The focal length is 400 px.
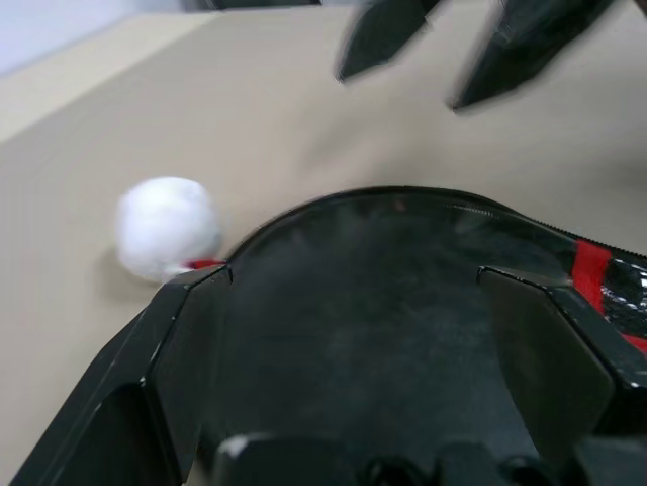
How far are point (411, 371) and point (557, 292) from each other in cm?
9.2

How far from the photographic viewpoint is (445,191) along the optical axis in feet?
0.786

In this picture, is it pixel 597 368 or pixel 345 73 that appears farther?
pixel 345 73

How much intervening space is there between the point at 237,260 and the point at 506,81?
0.474 ft

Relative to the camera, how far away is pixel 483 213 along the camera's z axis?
0.222 metres

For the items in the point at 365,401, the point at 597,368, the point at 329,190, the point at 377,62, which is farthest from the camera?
the point at 329,190

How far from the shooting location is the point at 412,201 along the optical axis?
228 mm

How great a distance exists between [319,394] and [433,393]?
4.3 cm

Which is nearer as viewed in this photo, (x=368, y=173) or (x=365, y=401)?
(x=365, y=401)

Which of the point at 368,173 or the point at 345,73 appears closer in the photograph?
the point at 345,73

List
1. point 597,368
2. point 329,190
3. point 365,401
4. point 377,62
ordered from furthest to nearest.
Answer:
point 329,190
point 377,62
point 365,401
point 597,368

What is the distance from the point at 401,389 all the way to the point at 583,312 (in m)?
0.094

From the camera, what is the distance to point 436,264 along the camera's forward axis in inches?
7.74

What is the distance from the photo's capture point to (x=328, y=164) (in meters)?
0.295

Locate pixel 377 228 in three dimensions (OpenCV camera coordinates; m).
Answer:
(0.029, -0.009, 0.220)

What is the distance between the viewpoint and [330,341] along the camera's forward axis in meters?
0.171

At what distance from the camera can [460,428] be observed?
137 millimetres

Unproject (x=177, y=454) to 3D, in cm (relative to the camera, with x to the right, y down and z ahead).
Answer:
(-2.4, 3.4, 6.4)

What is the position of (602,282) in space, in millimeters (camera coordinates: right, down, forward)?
(120, 17, 170)

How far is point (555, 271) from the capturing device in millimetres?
180

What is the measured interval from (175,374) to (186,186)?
0.589 feet

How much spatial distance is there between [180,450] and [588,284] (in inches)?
7.07

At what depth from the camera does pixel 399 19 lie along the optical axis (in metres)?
0.179
